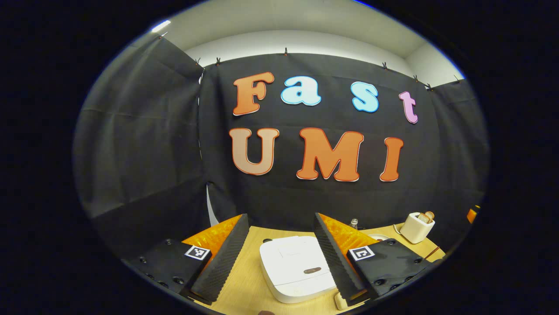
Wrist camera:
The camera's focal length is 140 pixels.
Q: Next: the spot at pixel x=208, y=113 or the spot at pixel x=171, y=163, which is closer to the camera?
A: spot at pixel x=171, y=163
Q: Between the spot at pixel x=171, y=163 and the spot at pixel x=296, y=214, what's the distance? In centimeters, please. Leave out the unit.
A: 76.5
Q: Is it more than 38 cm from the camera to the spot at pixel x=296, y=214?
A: Yes.
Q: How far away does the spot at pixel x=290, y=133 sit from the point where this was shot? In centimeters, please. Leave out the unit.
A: 72.0
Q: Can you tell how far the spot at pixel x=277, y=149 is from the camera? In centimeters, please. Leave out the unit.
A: 74.2
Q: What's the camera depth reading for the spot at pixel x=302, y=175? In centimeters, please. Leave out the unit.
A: 72.7
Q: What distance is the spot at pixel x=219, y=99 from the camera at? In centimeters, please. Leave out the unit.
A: 79.9
